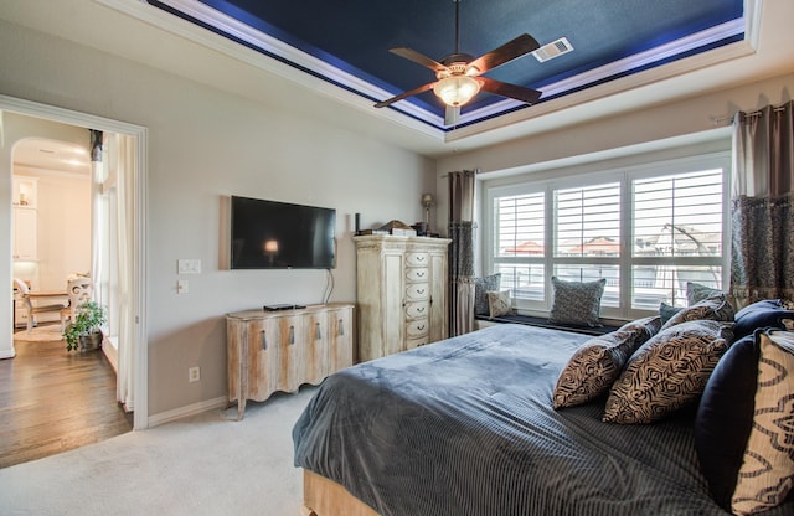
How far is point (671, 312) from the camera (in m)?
3.186
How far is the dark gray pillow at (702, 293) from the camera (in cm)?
324.2
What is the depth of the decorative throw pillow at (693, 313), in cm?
173.5
